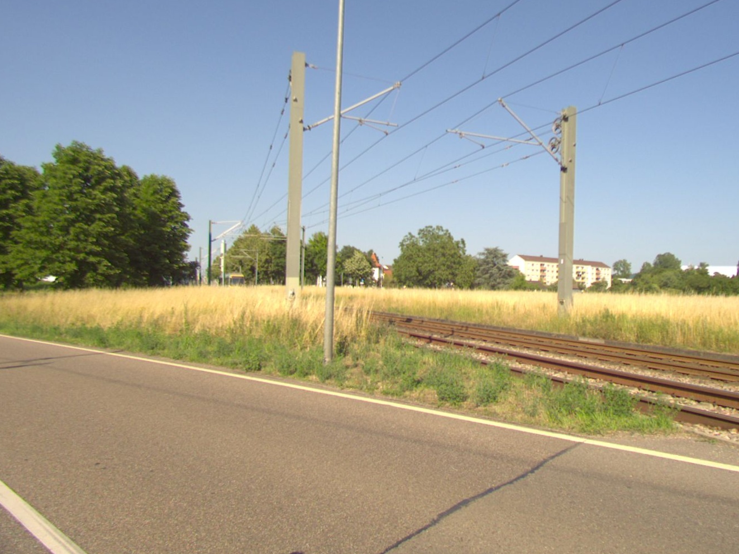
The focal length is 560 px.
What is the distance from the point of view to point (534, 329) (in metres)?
17.9

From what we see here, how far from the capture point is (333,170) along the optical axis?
9238mm

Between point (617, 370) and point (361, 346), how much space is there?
4314 millimetres

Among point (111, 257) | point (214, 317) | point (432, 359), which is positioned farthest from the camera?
point (111, 257)

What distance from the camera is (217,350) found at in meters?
11.2

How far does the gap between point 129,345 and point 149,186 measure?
3623 cm

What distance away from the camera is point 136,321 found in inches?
654

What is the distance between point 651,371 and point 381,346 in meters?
4.84

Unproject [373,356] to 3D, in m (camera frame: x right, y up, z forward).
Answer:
(0.08, -1.22, 8.84)

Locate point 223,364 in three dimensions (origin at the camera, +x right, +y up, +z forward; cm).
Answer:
(-258, -151, 1017)

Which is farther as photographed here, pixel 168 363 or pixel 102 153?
pixel 102 153

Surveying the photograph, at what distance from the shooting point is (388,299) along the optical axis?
30.3m

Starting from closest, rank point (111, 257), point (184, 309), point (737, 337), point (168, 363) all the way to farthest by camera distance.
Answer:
point (168, 363)
point (737, 337)
point (184, 309)
point (111, 257)

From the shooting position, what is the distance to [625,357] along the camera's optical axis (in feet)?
36.1

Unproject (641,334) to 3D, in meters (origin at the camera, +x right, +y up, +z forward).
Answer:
(7.10, -1.46, 14.00)

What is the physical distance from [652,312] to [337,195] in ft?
30.0

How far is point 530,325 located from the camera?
59.5 ft

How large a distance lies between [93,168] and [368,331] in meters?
34.2

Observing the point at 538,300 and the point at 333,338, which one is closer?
the point at 333,338

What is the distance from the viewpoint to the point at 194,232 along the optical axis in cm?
4719

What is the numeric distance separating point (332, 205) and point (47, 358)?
23.0 ft

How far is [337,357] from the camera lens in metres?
9.19

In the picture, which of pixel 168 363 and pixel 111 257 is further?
pixel 111 257
